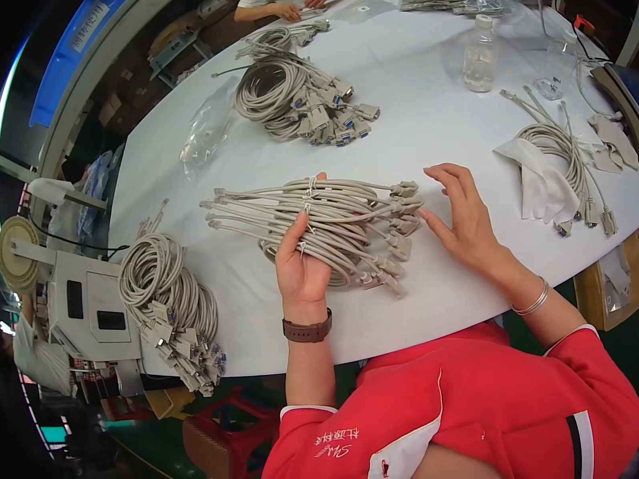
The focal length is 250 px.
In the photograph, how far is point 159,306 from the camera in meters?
0.348

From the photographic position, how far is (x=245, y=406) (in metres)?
0.912

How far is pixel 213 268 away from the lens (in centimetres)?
50.5

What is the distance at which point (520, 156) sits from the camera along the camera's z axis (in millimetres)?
281

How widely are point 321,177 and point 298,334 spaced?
200 millimetres

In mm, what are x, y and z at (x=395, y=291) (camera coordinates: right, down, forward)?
(105, 73, 327)

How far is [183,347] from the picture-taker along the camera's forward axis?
1.201ft

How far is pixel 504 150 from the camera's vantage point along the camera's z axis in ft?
0.998

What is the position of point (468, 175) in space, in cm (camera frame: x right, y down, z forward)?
(18.4, -8.1, 26.0)

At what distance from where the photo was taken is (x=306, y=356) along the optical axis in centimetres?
30.8

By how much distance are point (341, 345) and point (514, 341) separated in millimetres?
382

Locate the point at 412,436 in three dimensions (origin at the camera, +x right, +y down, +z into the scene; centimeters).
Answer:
(6.7, 15.7, 13.8)

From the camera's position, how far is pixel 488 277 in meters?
0.262

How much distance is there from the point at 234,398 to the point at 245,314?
86.2 centimetres

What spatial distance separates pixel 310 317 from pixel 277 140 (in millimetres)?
380

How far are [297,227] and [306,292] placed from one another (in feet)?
0.260

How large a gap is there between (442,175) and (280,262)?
0.727 ft

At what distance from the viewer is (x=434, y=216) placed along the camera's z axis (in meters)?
0.292
